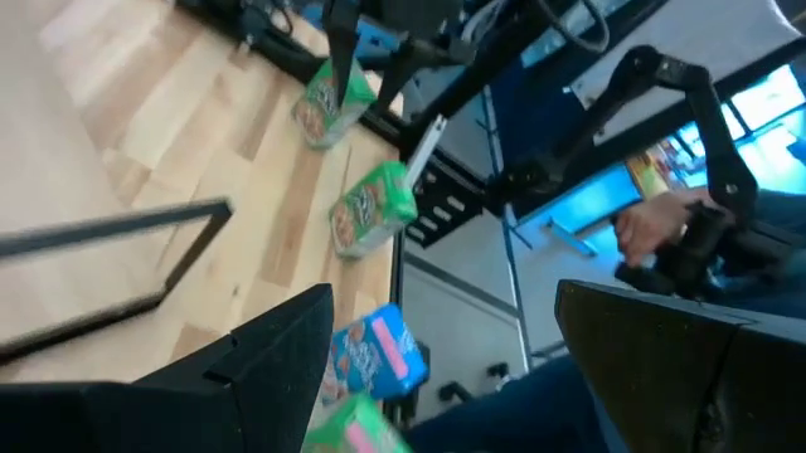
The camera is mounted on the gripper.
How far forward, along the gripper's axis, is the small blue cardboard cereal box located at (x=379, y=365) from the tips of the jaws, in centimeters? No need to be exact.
Something like 21 centimeters.
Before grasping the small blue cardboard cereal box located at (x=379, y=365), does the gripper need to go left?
yes
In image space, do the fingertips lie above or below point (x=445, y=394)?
The fingertips appear above point (x=445, y=394) in the frame.
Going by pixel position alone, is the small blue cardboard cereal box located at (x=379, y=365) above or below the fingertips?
In the photo, the small blue cardboard cereal box located at (x=379, y=365) is below the fingertips.
